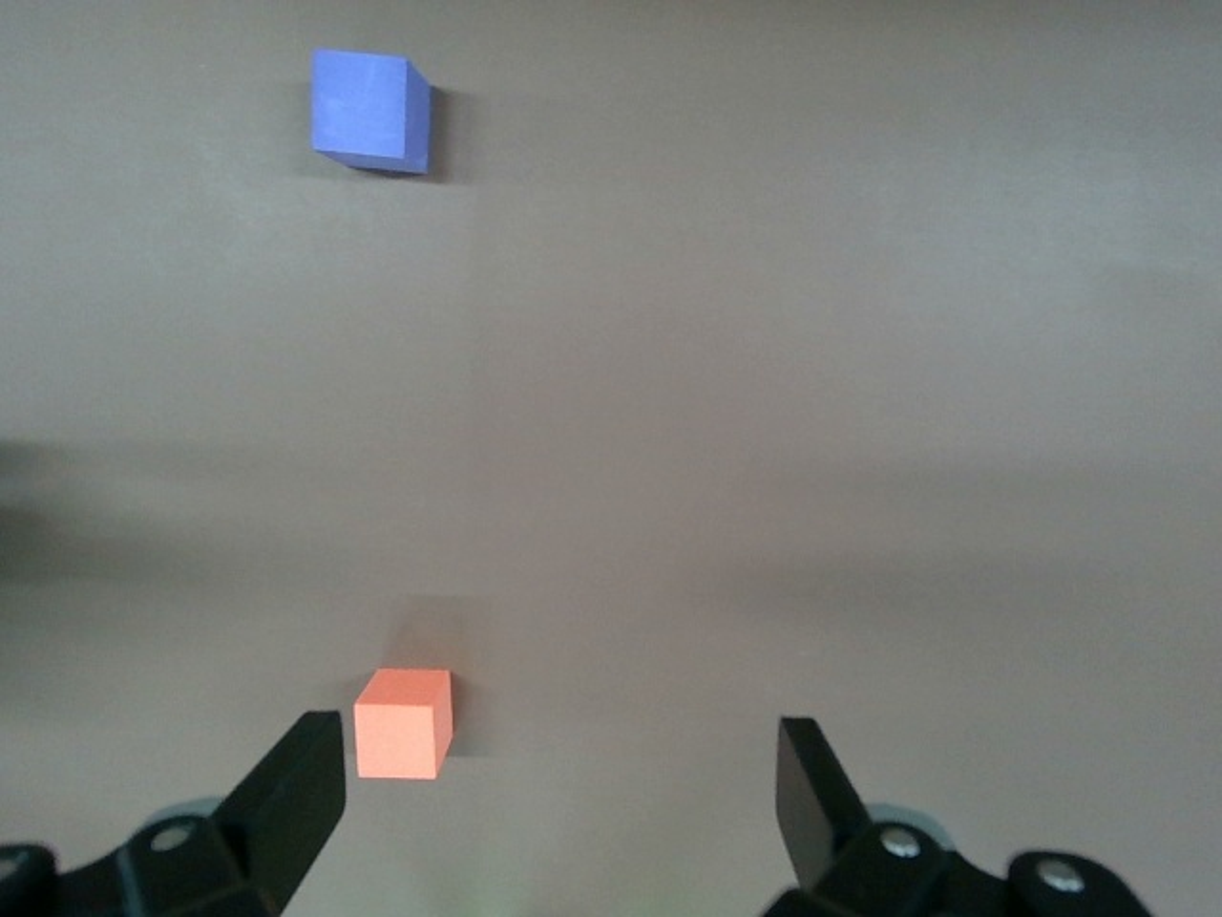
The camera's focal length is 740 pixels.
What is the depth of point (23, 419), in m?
0.568
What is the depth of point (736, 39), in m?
0.510
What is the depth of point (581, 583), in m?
0.597
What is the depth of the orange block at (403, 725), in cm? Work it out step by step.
Physical span ≈ 8.3 cm
Edges: (403, 669), (403, 778)
Apparent span = 778 − 669 = 109 px
Distance = focal length × physical span ÷ apparent span = 740 × 8.3 ÷ 109 = 56.3 cm
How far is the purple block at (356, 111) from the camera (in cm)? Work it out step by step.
Physical span ≈ 7.7 cm
Edges: (311, 109), (429, 115)
Apparent span = √((429 − 311)² + (115 − 109)²) = 118 px
Distance = focal length × physical span ÷ apparent span = 740 × 7.7 ÷ 118 = 48.3 cm
